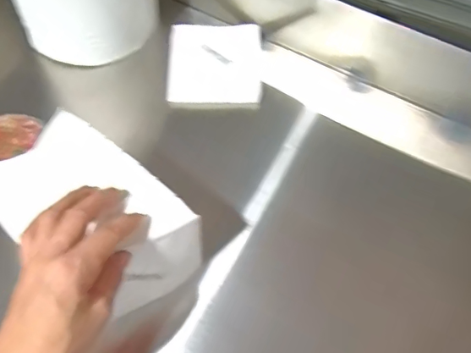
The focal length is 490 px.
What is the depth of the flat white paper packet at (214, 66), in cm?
64.3
